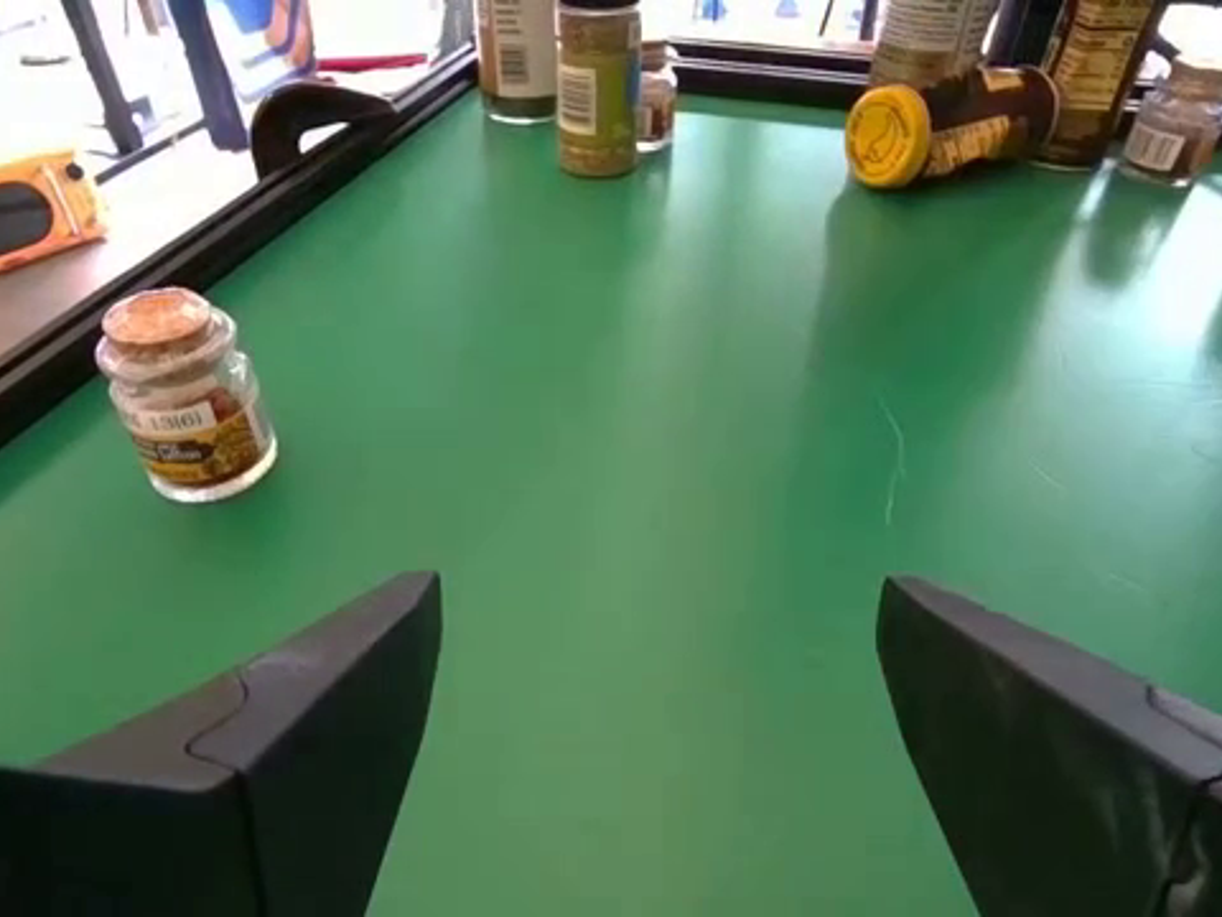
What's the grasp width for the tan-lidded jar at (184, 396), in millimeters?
Approx. 40 millimeters.
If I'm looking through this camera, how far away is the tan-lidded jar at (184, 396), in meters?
Approx. 0.241 meters.
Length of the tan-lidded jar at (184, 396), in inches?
Approx. 2.6 inches.
